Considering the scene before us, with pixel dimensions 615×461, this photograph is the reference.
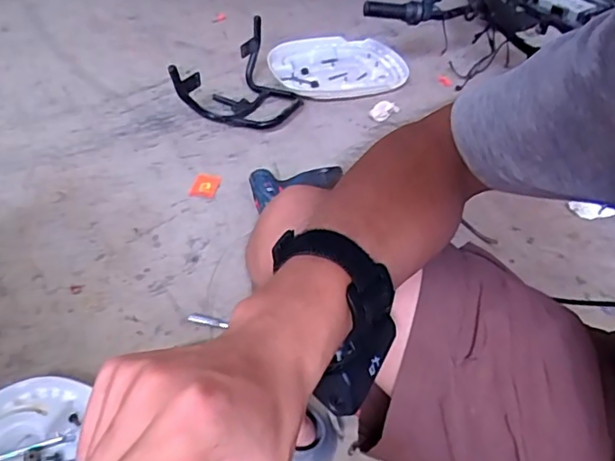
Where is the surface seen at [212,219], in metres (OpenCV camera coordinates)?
(-0.186, -0.022, 1.054)

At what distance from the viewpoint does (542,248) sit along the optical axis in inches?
41.41

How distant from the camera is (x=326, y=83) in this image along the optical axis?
1439 millimetres

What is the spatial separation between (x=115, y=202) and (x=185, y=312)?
31.9 cm

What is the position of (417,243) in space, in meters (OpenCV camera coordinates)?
(0.068, 0.008, 0.336)

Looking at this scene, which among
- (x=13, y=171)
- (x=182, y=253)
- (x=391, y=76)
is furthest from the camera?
(x=391, y=76)

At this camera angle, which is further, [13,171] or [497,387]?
[13,171]

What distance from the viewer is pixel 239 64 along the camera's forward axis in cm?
151.9

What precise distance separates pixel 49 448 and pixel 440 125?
0.644m

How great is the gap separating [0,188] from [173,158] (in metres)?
0.341

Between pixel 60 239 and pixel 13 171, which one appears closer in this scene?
pixel 60 239

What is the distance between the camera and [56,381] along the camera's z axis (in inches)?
29.11

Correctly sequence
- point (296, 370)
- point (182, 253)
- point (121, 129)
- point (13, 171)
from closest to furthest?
1. point (296, 370)
2. point (182, 253)
3. point (13, 171)
4. point (121, 129)

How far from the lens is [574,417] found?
0.382 meters

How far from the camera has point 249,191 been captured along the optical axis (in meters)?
1.116

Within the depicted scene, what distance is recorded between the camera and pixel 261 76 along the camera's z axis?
148.3cm

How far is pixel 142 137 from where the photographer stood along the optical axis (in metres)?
1.227

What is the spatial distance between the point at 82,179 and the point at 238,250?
1.250 ft

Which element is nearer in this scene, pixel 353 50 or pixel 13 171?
pixel 13 171

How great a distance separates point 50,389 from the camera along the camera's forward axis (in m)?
0.736

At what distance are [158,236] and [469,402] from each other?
74.6 centimetres

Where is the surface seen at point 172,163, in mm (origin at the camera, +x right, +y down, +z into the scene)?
(-292, -145, 1168)

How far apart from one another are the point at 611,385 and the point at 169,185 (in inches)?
35.68
